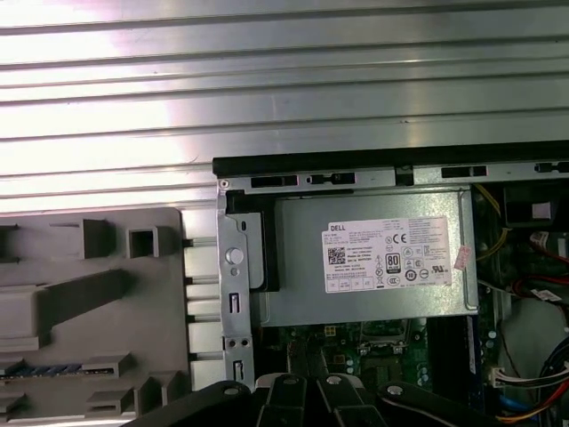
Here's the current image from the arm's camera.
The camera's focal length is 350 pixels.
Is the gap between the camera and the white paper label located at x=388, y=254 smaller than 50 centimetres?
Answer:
Yes.
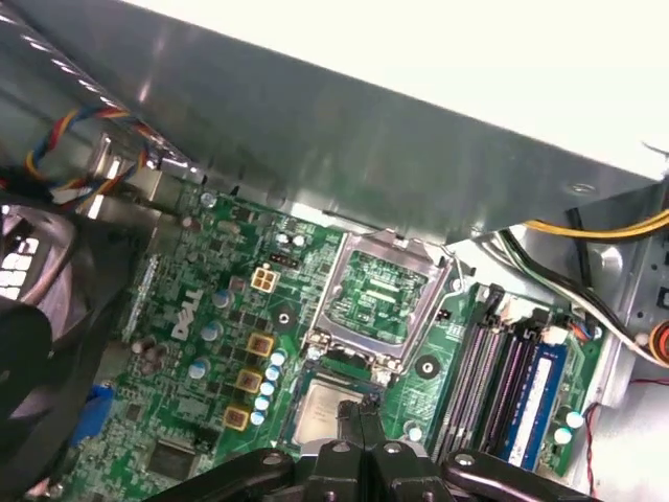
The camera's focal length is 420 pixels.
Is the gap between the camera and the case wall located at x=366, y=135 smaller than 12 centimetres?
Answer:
Yes.
